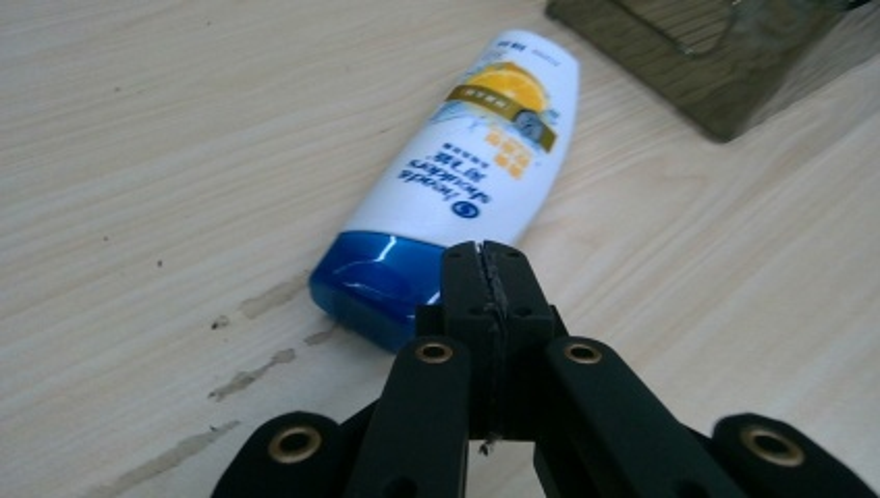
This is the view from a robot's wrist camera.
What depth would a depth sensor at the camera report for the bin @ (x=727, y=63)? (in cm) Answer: approx. 22.1 cm
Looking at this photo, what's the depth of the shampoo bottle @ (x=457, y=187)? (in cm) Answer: approx. 16.0 cm
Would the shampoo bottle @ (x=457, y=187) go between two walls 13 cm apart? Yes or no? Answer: yes
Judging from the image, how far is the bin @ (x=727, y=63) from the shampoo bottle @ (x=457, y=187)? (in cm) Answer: approx. 16.5 cm
